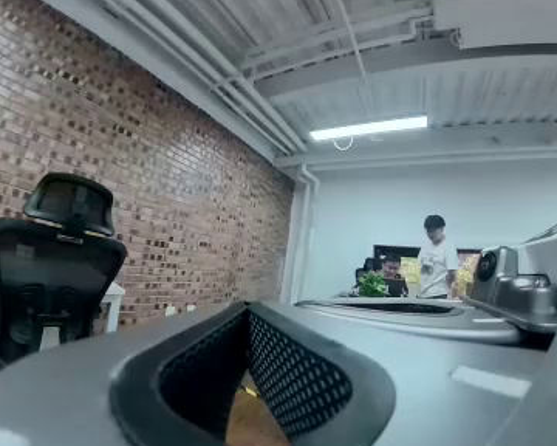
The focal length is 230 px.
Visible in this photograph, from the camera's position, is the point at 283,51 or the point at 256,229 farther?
the point at 256,229

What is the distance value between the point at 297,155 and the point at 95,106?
2629 millimetres

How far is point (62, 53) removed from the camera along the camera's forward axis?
88.3 centimetres

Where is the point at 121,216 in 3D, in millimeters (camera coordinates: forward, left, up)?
(1489, 1154, 26)

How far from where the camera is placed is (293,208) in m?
4.014

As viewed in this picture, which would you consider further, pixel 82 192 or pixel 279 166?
pixel 279 166

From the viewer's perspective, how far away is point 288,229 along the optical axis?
12.967 ft

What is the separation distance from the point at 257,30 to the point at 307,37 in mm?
472

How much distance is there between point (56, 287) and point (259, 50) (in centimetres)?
227.9

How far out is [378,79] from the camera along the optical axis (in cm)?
181.8

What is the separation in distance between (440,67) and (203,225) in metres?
2.606

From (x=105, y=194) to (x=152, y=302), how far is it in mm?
1383

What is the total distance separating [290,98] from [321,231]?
2038 mm

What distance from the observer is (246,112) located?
2410 millimetres

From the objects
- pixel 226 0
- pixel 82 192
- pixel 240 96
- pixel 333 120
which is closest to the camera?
pixel 82 192

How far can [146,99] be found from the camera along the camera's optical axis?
1528mm

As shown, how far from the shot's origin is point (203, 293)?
231.4cm

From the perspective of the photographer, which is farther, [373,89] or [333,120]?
[333,120]

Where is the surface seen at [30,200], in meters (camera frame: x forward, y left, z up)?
(0.520, 0.820, 0.046)

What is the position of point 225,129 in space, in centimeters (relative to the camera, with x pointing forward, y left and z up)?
(239.7, 58.4, 104.2)

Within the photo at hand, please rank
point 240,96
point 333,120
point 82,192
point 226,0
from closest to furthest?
point 82,192
point 226,0
point 240,96
point 333,120

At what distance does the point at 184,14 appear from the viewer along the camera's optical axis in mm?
1428

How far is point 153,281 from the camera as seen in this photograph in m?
1.788
